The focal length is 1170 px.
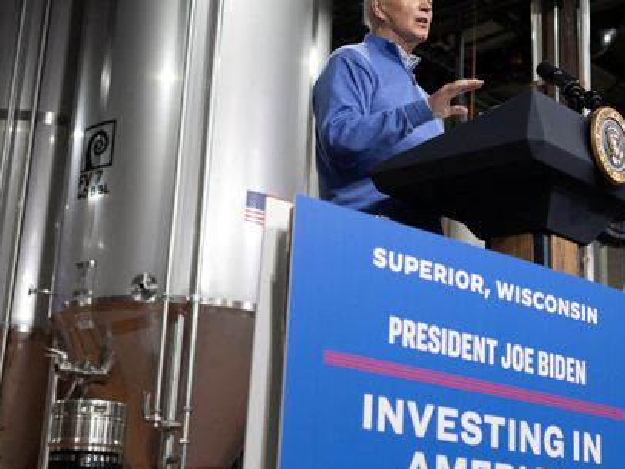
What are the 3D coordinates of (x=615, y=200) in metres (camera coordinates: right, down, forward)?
(0.65, -0.07, 2.48)

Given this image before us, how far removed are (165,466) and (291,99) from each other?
2053mm

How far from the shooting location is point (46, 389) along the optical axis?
667 cm

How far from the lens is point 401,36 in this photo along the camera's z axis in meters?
2.94

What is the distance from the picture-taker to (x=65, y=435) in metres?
5.43

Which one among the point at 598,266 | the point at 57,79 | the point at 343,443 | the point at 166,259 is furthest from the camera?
the point at 598,266

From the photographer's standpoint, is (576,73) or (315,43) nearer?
(315,43)

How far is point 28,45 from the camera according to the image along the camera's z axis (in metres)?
7.53

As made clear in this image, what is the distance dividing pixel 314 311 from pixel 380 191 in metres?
0.80

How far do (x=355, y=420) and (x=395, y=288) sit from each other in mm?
227

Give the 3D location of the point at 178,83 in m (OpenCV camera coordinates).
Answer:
(-0.69, -0.78, 6.06)

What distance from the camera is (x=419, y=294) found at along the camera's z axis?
6.31ft

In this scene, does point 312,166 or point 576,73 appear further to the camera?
point 576,73

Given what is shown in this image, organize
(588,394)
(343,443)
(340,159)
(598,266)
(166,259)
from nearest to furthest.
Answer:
(343,443)
(588,394)
(340,159)
(166,259)
(598,266)

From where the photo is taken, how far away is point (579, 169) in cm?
232

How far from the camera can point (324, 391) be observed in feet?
5.80

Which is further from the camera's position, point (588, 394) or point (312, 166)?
point (312, 166)

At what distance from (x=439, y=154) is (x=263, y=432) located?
2.56 ft

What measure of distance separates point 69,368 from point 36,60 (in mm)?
2558

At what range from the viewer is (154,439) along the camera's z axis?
5.61m

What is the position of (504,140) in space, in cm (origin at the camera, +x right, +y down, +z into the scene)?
(37, -18, 220)

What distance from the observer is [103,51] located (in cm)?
654

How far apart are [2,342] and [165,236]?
1538mm
